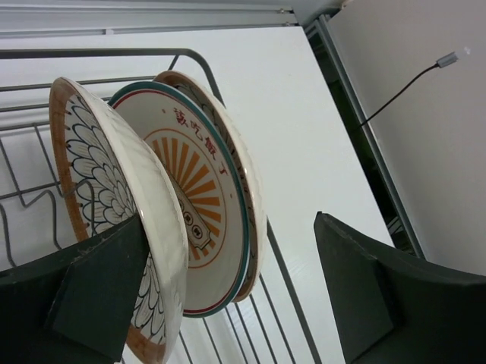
The plates at (190, 205) is positioned to the gripper's left.
Measured along the approach axis, the fingertips are short of the plates at (190, 205) by 61mm.
